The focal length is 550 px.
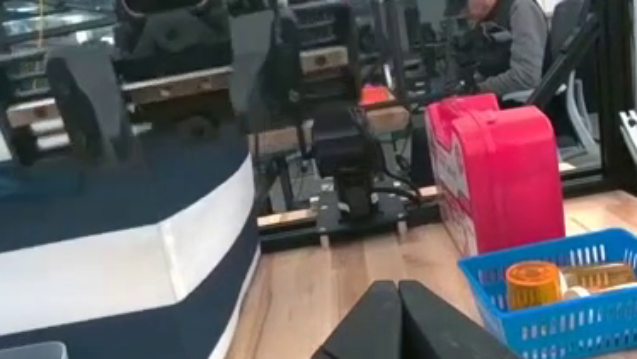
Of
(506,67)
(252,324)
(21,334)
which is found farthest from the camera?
(506,67)

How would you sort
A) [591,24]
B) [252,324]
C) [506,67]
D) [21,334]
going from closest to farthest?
[21,334]
[252,324]
[591,24]
[506,67]

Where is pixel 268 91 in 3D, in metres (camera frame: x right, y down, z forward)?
(-0.024, -0.042, 0.270)

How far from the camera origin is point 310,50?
30.1 cm

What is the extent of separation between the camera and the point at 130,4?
11.34 inches

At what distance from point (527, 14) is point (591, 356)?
193.0 centimetres

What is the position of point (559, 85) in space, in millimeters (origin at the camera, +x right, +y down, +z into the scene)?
(312, -121, 700)

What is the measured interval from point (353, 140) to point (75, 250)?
0.405 meters

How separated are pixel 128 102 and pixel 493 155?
321mm

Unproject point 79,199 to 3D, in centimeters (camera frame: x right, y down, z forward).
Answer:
(-16.5, 1.5, 39.0)

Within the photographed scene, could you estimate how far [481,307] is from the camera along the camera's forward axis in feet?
1.371

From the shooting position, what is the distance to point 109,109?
25.3cm

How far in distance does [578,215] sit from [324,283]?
33.8 cm

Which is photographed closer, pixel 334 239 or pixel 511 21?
pixel 334 239

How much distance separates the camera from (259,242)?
30.12 inches

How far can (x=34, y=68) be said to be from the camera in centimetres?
28.5

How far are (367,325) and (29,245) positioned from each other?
0.387m

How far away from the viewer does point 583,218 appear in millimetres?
666

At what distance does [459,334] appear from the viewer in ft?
0.255

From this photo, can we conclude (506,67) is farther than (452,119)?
Yes

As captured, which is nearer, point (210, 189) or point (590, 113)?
point (210, 189)

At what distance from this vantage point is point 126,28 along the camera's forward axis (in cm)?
28.9

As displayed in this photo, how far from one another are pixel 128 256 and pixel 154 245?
0.021 m
